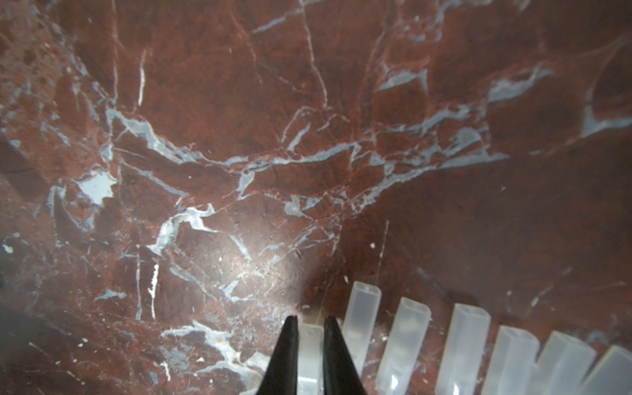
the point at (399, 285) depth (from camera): 95 mm
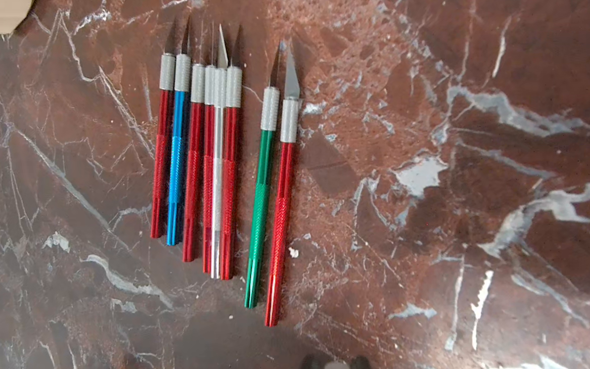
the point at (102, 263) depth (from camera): 301 mm
